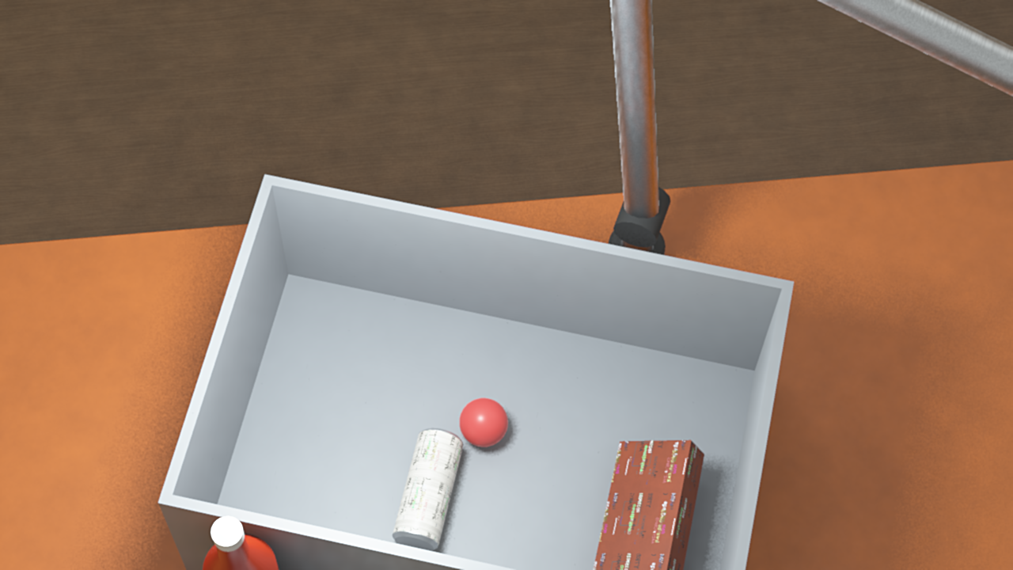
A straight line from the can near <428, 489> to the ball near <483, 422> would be 0.1 m long.
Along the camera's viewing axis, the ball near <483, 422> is 2.1 m out.
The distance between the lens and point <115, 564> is 2.1 m.
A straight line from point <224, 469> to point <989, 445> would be 0.9 m long.
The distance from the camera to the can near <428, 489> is 2.1 m.
